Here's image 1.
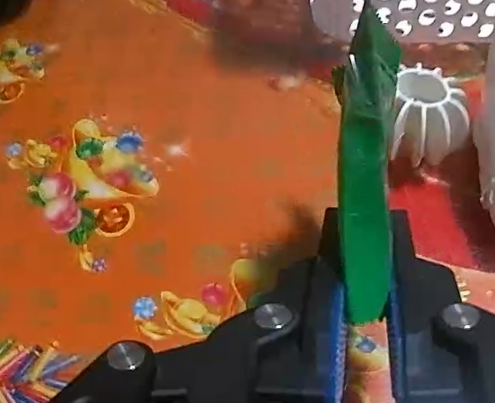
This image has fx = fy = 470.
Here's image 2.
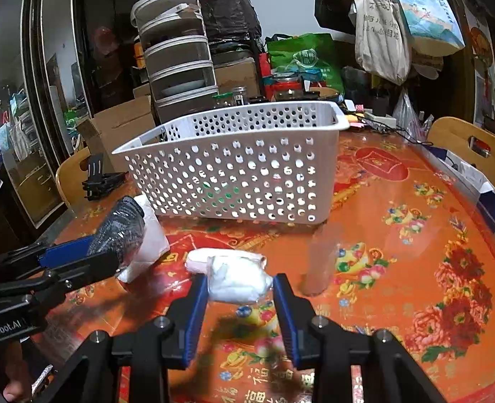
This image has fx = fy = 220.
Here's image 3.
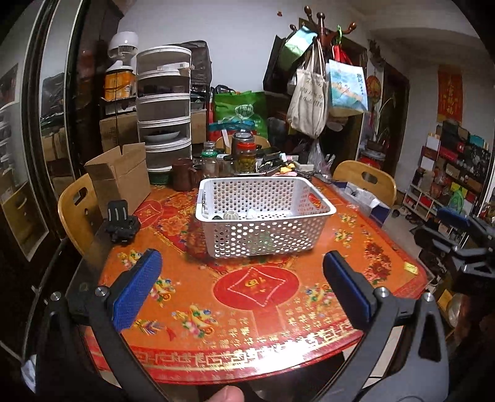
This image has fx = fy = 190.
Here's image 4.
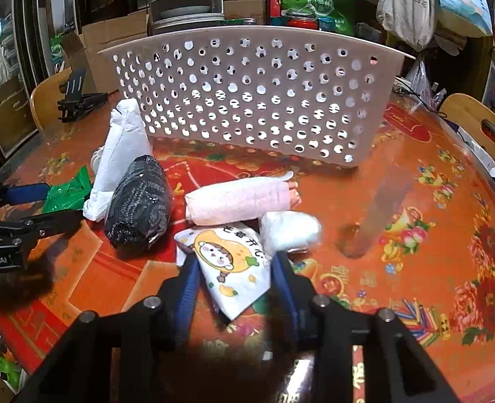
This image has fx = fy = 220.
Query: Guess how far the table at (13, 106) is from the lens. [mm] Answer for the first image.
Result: 239 millimeters
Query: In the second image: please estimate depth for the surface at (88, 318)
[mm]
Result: 178 millimeters
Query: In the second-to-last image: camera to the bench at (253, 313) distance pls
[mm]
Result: 305 millimeters
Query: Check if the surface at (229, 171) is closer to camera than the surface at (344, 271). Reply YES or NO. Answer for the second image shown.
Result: NO
